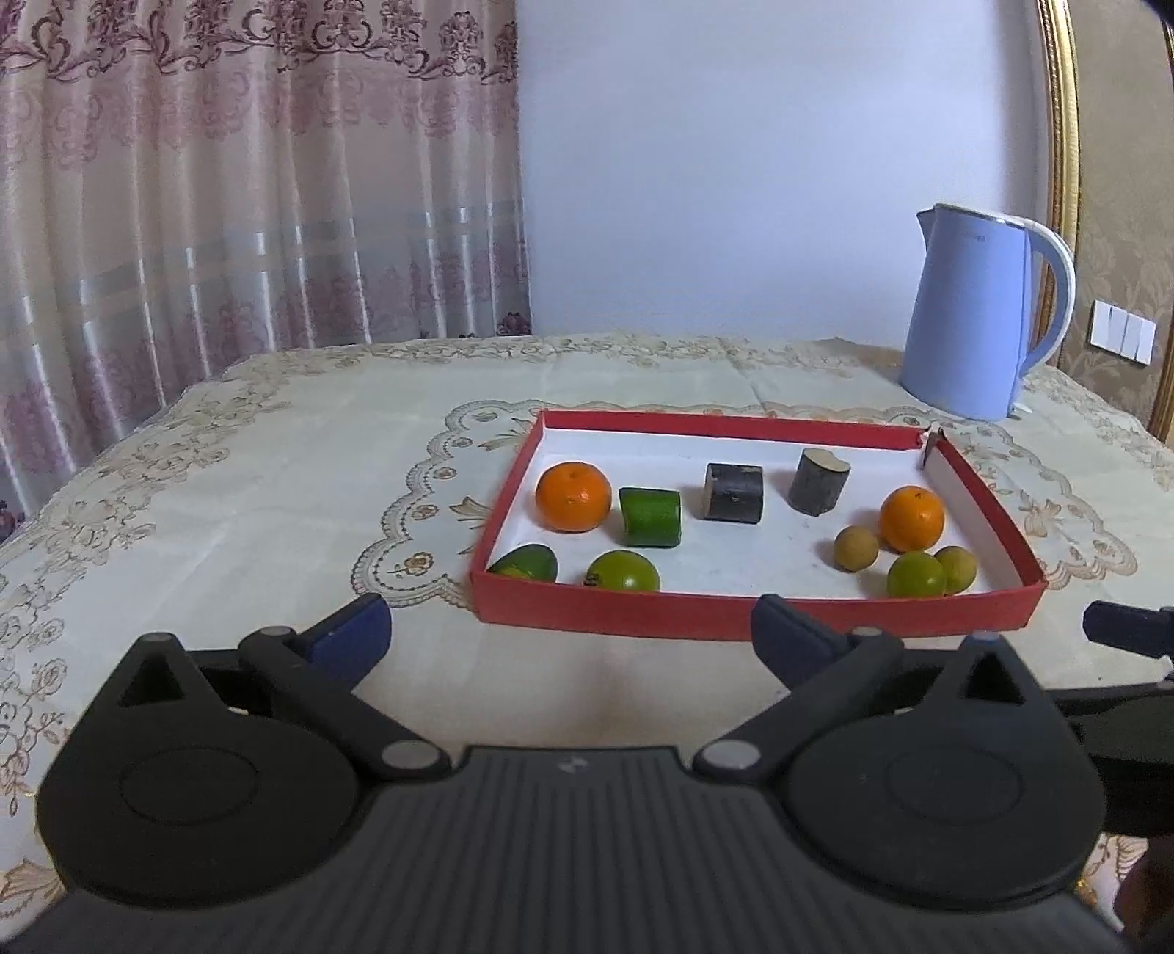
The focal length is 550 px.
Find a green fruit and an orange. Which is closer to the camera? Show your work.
Green fruit: at (621, 568), depth ≈ 25.2 cm
Orange: at (572, 494), depth ≈ 31.0 cm
Comparison: 25.2 < 31.0
Answer: green fruit
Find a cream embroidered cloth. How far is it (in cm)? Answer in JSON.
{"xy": [299, 481], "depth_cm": 38.6}
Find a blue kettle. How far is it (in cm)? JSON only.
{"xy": [968, 359], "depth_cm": 47.2}
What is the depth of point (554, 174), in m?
1.216
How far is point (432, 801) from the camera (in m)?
0.051
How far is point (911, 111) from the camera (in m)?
0.779
